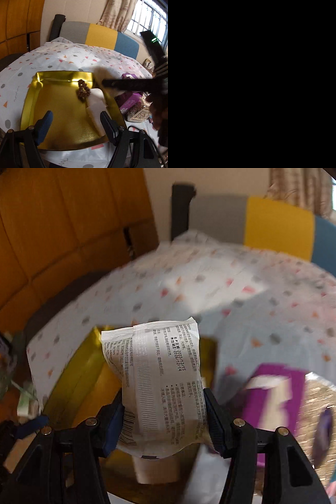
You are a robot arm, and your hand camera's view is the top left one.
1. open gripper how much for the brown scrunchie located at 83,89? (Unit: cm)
Roughly 3.9 cm.
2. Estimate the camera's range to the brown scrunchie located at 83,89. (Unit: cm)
Roughly 29.3 cm.
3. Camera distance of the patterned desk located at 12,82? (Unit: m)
Roughly 0.297 m.
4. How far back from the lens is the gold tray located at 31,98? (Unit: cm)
Roughly 24.3 cm.
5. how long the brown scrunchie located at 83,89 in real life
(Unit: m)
Roughly 0.060 m.
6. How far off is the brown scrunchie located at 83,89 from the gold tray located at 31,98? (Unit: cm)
Roughly 19.0 cm.
